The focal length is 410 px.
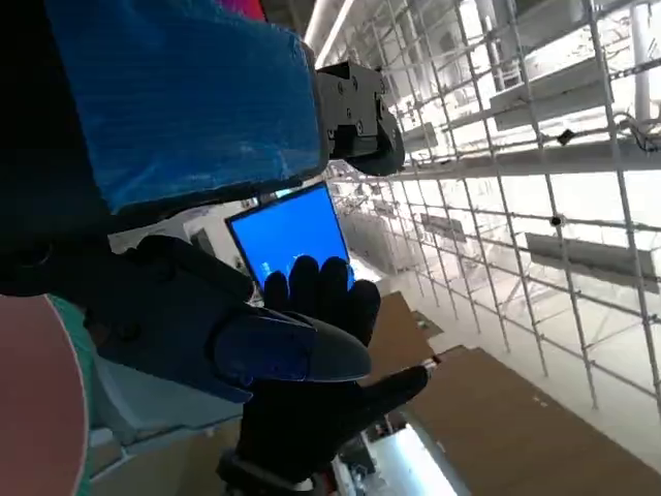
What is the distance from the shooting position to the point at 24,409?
29.8cm

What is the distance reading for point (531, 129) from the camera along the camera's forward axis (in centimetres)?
308.1

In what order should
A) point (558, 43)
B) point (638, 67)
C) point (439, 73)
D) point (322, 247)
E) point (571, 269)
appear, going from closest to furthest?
point (322, 247) → point (638, 67) → point (558, 43) → point (571, 269) → point (439, 73)

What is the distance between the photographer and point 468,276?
469.0 centimetres

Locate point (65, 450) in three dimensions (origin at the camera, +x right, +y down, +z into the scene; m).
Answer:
(-0.190, 0.143, 0.288)

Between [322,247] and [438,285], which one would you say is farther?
[438,285]

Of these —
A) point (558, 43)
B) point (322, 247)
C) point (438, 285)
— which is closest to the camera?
point (322, 247)

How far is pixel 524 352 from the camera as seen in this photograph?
387.4cm

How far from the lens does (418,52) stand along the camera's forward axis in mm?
4010

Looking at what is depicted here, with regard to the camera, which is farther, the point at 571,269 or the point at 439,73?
the point at 439,73

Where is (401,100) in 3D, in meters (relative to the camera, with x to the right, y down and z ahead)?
(0.829, -1.724, 4.653)

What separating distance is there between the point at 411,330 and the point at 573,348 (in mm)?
1406

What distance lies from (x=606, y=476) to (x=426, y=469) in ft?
3.874

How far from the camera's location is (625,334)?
2923 mm

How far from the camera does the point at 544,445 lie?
2.631 meters

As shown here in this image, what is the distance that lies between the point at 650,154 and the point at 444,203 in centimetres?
236.9

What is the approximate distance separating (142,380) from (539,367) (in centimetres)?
358.6

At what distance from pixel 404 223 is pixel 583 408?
3042mm

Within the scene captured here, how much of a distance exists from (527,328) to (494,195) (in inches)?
51.09

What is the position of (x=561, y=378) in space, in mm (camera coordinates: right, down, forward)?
(1972, 1089, 3412)

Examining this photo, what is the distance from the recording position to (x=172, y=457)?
90.55 inches

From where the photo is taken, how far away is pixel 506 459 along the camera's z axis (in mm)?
2605

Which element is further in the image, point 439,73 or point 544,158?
point 439,73
